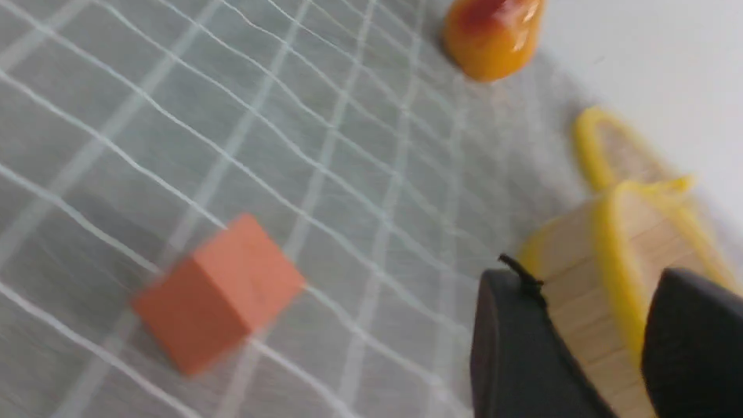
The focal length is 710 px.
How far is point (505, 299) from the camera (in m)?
0.102
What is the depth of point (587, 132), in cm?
69.3
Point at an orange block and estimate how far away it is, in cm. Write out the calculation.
Pixel: (230, 287)
Edge pixels: (160, 342), (279, 249)
Span in pixels = √((279 − 160)² + (342 − 249)²) = 151 px
Actual span ≈ 5.0 cm
Distance from the camera = focal length × actual span / span in pixels = 710 × 5.0 / 151 = 23.5 cm
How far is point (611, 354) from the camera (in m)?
0.376
